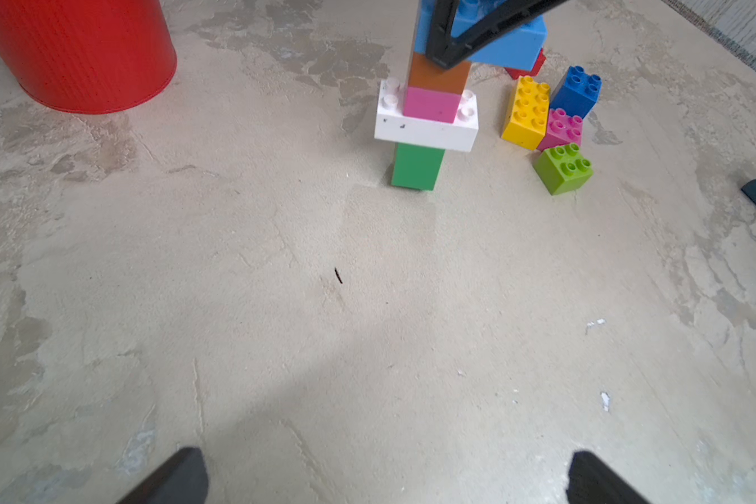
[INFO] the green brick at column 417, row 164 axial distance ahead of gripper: 20.1 cm
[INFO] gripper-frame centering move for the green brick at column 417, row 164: right by 1.6 cm and up by 2.2 cm
